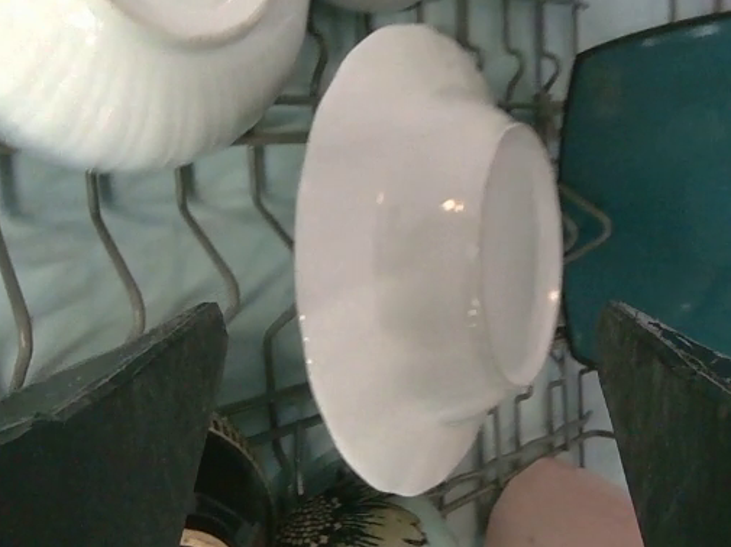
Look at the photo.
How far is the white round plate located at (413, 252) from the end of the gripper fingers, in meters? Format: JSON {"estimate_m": 0.047}
